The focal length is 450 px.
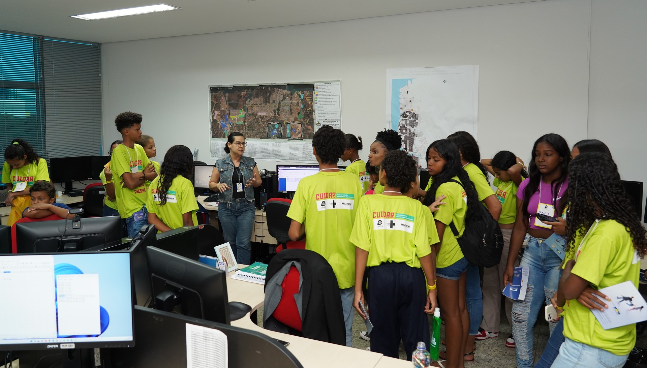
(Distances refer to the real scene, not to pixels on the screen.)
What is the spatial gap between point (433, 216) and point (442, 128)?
2.36 meters

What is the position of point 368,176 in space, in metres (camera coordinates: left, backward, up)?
(-0.39, -3.89, 0.07)

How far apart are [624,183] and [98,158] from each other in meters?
6.10

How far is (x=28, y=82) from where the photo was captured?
5.92 m

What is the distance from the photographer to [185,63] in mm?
6000

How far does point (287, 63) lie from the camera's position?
5.36 m

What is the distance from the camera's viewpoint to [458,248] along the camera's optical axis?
2561 mm

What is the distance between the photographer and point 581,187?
5.57 ft

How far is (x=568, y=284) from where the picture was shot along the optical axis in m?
1.68

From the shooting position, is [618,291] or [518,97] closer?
[618,291]

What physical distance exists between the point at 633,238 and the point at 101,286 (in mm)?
1834

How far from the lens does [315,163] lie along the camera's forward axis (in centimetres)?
531

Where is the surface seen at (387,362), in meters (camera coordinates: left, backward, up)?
(-0.25, -1.75, -0.70)

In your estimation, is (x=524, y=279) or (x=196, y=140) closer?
(x=524, y=279)

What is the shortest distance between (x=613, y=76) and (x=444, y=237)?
8.66 ft

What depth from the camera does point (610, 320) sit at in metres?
1.61

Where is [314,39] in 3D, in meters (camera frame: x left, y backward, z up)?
(0.11, -5.16, 1.66)

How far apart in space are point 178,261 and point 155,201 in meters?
1.79

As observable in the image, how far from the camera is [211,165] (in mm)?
5477

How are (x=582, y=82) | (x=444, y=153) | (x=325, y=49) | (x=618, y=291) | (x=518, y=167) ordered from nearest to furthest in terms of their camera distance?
(x=618, y=291)
(x=444, y=153)
(x=518, y=167)
(x=582, y=82)
(x=325, y=49)

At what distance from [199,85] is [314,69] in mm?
1718

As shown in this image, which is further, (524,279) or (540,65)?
(540,65)

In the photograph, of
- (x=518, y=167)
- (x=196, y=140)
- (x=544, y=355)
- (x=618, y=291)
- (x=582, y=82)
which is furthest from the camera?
(x=196, y=140)
